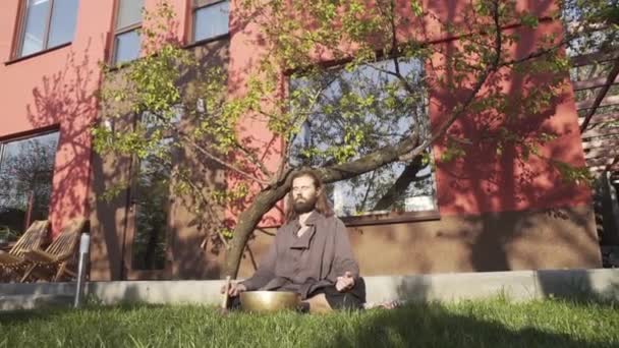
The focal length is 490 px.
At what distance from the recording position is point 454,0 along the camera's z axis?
716 cm

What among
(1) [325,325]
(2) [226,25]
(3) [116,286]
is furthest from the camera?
(2) [226,25]

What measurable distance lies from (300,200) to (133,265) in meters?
5.25

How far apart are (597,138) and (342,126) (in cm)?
511

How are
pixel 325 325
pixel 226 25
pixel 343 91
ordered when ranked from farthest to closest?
pixel 226 25, pixel 343 91, pixel 325 325

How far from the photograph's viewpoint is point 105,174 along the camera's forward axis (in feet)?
28.8

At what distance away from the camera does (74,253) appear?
838cm

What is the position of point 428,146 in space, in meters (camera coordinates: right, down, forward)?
(1.48, -0.35, 6.11)

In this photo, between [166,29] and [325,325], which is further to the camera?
[166,29]

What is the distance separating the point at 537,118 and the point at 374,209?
2.47 m

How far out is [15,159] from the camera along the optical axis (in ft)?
32.9

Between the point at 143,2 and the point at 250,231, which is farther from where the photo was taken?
the point at 143,2

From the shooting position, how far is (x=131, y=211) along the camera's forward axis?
8.51 metres

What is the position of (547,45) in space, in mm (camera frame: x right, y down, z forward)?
(3043, -1648, 6242)

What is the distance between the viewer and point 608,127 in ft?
28.3

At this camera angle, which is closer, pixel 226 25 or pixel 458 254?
pixel 458 254

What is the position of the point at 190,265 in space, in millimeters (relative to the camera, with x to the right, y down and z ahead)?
(-1879, 1444, 7727)

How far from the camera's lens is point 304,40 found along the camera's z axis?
6355mm

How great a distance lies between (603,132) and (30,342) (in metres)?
9.19

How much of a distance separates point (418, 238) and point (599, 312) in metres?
3.61

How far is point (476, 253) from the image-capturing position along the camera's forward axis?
6281 mm

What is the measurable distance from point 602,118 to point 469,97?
3851 mm

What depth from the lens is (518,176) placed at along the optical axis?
6.33 metres
